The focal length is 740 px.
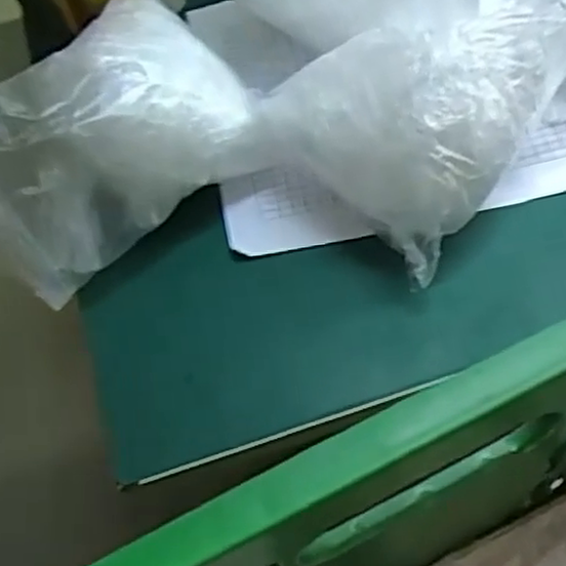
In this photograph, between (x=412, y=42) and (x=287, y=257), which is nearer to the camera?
(x=412, y=42)

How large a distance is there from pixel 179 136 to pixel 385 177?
0.10 meters

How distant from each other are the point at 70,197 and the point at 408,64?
177 millimetres

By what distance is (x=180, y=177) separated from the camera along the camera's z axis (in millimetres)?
379

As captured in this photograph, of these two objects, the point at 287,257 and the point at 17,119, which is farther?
the point at 287,257

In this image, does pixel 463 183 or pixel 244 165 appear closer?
pixel 463 183

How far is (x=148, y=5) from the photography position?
1.308ft

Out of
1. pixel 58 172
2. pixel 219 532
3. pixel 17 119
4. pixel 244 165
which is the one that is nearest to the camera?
pixel 219 532

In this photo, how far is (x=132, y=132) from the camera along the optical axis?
1.164 ft

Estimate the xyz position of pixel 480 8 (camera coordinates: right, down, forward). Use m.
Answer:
(0.090, -0.125, 0.336)

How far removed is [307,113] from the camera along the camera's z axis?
37.3cm

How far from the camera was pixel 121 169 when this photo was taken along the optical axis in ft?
1.20

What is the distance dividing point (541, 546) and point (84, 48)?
1.232 feet

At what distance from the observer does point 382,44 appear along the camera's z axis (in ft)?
1.17

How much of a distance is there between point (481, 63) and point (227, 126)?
0.421 ft

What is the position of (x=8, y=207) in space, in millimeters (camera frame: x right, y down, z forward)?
(-127, -35, 341)

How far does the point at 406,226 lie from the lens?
364mm

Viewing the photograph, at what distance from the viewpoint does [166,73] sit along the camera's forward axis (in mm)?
358

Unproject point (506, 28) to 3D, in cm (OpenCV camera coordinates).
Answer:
(10.0, -11.4, 33.1)

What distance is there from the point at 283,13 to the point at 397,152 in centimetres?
13.1

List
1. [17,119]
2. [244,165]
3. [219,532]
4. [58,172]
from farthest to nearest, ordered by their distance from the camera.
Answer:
[244,165]
[58,172]
[17,119]
[219,532]

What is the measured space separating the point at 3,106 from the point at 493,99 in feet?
0.72

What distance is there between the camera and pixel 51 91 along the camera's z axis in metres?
0.34
